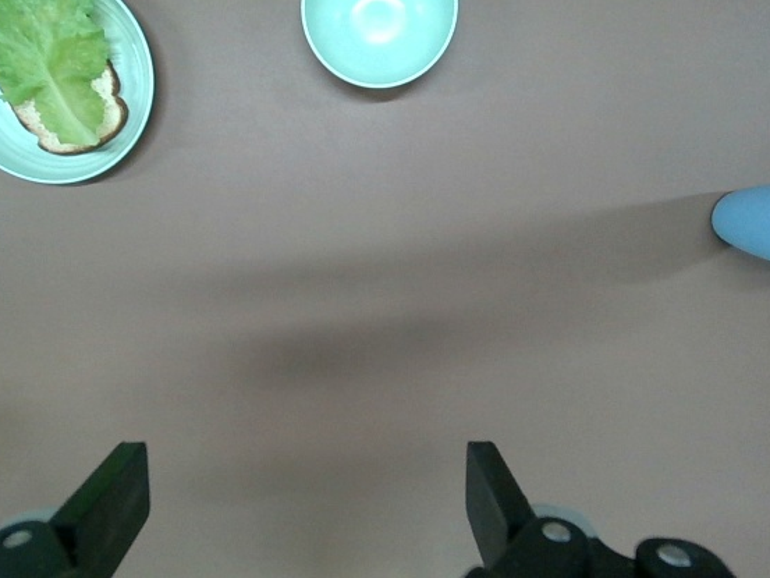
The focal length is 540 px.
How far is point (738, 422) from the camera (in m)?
0.585
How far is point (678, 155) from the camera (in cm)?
53.5
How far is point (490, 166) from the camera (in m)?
0.537
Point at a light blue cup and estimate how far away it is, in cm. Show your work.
Position in the image: (748, 216)
Edge pixels: (747, 188), (747, 252)
Size in pixels = 252 − 188 = 64 px
Real size ≈ 6.1 cm
Distance = focal length × real size ÷ size in pixels = 540 × 6.1 ÷ 64 = 51.5 cm
